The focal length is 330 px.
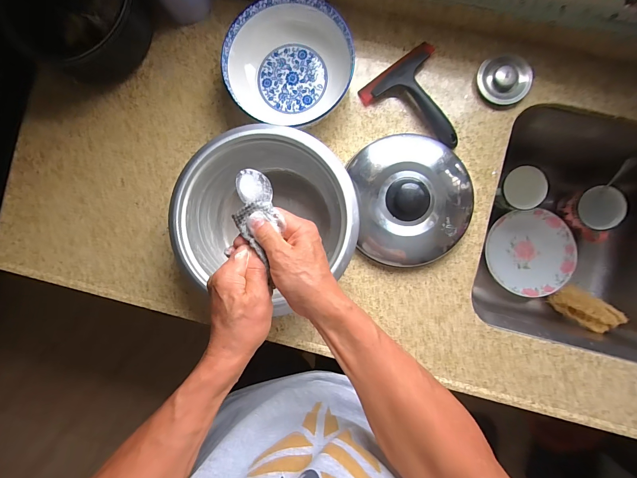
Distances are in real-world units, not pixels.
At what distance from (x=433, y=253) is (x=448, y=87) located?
28.6cm

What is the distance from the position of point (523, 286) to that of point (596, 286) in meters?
0.166

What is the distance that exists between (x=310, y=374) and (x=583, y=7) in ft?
2.304

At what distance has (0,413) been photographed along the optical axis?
1414 millimetres

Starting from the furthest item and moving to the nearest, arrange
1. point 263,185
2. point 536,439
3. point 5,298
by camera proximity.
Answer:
1. point 5,298
2. point 536,439
3. point 263,185

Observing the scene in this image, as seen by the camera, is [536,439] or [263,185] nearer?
[263,185]

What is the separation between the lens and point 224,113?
1.861 ft

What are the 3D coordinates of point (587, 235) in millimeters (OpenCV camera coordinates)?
(573, -7, 696)

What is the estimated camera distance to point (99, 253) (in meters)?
0.580

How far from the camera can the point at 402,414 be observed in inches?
11.95

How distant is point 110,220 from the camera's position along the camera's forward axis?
0.578m

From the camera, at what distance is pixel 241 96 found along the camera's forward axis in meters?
0.527

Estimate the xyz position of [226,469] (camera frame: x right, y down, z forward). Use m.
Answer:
(-0.089, 0.221, 0.314)

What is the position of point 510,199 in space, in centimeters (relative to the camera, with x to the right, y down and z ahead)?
(41.3, -8.4, 70.3)

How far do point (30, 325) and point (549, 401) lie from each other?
1.810m

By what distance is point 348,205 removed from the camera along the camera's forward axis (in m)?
0.439

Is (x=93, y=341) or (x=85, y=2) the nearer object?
(x=85, y=2)

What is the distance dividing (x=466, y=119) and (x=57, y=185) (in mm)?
716

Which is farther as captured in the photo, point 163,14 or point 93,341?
point 93,341

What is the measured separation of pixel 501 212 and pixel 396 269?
353 mm

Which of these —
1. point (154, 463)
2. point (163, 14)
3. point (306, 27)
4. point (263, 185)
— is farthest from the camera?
point (163, 14)

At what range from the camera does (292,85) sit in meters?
0.549

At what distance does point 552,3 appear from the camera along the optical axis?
19.14 inches
